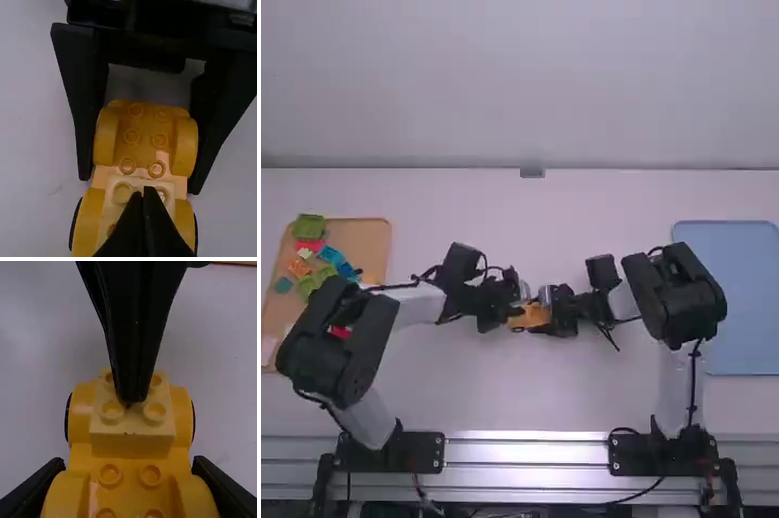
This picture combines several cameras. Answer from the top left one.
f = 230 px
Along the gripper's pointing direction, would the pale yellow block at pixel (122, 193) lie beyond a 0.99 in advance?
no

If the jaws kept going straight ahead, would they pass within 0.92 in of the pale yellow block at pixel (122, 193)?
yes

